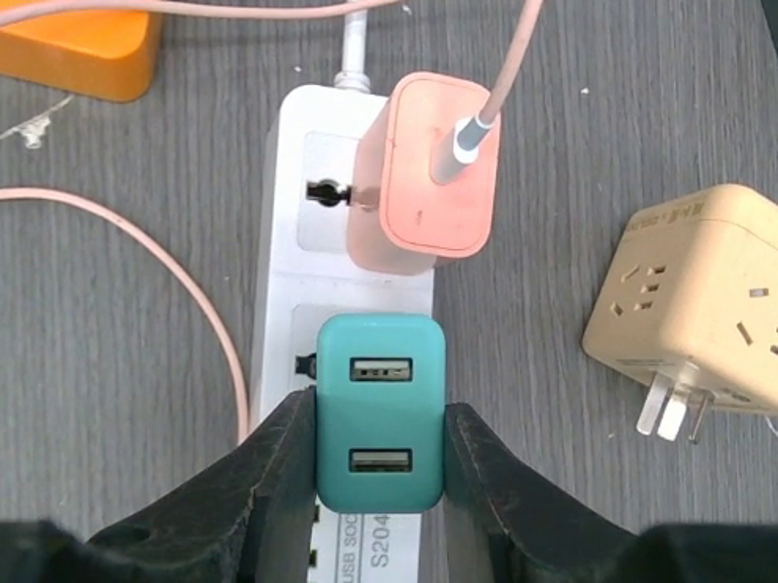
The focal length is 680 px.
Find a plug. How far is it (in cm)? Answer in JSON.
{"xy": [722, 293], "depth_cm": 20.0}
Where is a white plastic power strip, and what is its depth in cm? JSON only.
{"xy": [314, 285], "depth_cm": 19.3}
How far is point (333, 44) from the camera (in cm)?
22.8
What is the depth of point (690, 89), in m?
0.269
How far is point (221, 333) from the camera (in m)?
0.212
